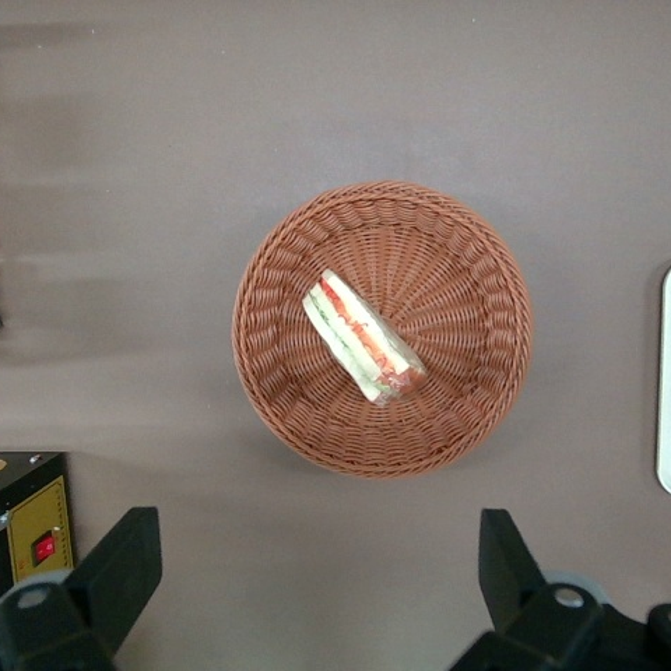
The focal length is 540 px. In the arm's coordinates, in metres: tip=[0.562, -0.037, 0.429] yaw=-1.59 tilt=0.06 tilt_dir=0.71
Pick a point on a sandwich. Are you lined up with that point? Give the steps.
Sandwich: at (361, 337)
Spot straight below the gripper: (363, 360)
Offset right in the image ≈ -0.002 m
Offset up in the image ≈ 0.018 m
Image right, in the arm's axes = (cos(yaw), sin(yaw)) = (cos(-1.59), sin(-1.59)) = (-0.019, -1.000)
Image up, in the arm's axes = (-sin(yaw), cos(yaw)) = (1.000, -0.019)
Move = offset right · image right + offset up · image up = -0.002 · (-0.019, -1.000) + 0.018 · (1.000, -0.019) = (0.018, 0.002) m
New position = tip + move = (0.562, -0.037) + (0.018, 0.002) = (0.580, -0.035) m
Length of the move = √(0.018² + 0.002²) = 0.018 m
Lined up (within 0.02 m)? 0.018 < 0.02, so yes
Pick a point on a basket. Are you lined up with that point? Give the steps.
Basket: at (473, 393)
Spot straight below the gripper: (363, 360)
Offset right in the image ≈ 0.110 m
Offset up in the image ≈ -0.049 m
Image right, in the arm's axes = (cos(yaw), sin(yaw)) = (cos(-1.59), sin(-1.59)) = (-0.019, -1.000)
Image up, in the arm's axes = (-sin(yaw), cos(yaw)) = (1.000, -0.019)
Move = offset right · image right + offset up · image up = 0.110 · (-0.019, -1.000) + (-0.049) · (1.000, -0.019) = (-0.051, -0.109) m
New position = tip + move = (0.562, -0.037) + (-0.051, -0.109) = (0.511, -0.146) m
Length of the move = √((-0.051)² + (-0.109)²) = 0.120 m
Lined up (within 0.02 m)? 0.120 ≥ 0.02, so no
